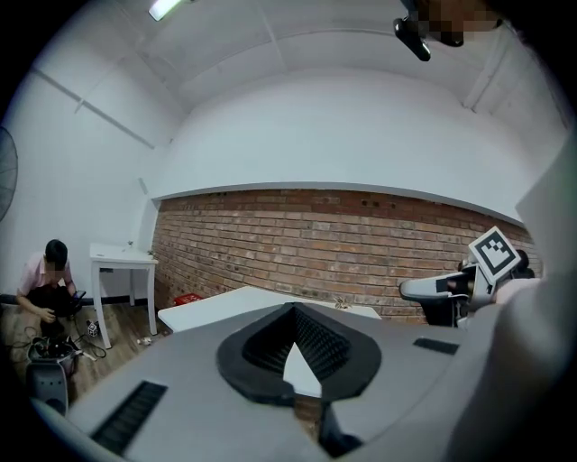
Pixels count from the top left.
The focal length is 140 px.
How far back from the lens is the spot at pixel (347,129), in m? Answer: 0.745 meters
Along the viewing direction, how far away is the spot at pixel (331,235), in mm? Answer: 804 millimeters
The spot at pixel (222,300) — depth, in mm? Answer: 581 millimeters
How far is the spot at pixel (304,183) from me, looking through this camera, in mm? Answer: 782 millimeters
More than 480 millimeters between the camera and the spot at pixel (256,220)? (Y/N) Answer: Y
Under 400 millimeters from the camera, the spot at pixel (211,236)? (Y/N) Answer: N
